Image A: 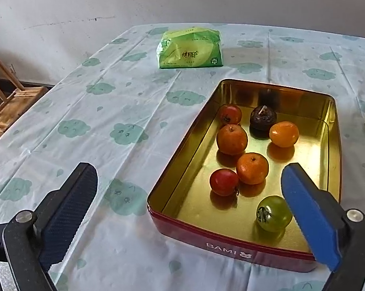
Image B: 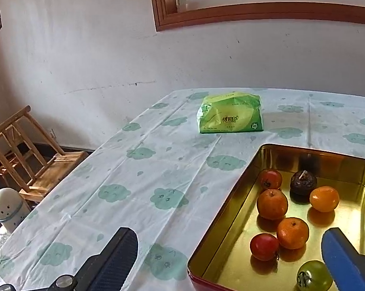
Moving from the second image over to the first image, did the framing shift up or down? down
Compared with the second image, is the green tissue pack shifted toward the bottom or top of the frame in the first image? top
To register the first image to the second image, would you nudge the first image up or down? down
